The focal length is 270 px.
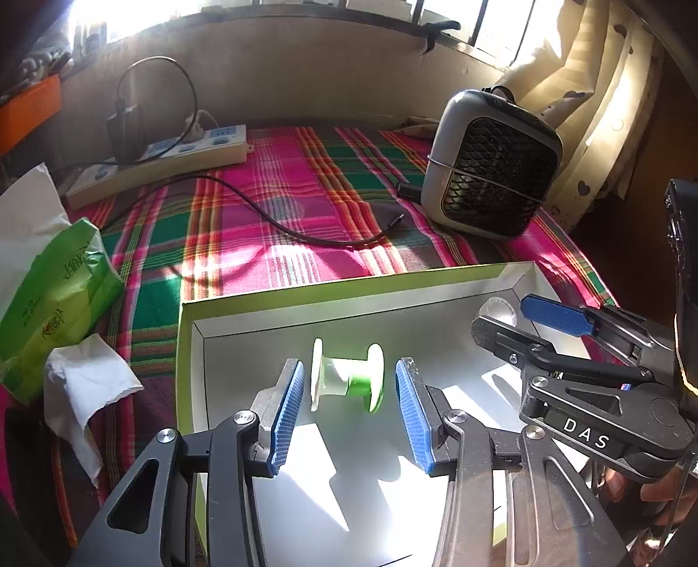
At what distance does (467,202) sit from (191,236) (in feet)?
0.75

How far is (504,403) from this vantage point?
0.14 m

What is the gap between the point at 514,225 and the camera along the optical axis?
8.28 inches

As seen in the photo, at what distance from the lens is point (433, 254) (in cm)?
21.0

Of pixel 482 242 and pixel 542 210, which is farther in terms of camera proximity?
pixel 542 210

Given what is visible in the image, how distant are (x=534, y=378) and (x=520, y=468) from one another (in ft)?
0.13

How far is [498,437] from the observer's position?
6.7 cm

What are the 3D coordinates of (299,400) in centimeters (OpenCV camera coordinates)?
(-2.1, 4.3, 10.5)

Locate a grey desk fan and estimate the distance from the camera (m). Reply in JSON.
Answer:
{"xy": [491, 164], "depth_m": 0.174}

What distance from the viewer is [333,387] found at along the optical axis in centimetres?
11.3

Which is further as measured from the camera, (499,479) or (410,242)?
(410,242)

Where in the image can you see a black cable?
(299, 235)

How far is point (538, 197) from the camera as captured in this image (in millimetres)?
186

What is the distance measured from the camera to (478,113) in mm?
147

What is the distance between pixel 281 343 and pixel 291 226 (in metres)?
0.10

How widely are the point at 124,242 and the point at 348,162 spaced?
25.7 cm

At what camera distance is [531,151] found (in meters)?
0.16

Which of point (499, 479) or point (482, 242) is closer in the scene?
point (499, 479)

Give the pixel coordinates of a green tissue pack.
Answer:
(52,278)

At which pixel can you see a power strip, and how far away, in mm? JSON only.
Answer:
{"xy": [162, 161], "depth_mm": 217}

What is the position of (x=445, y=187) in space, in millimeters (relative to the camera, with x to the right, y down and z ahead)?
(80, -90, 199)
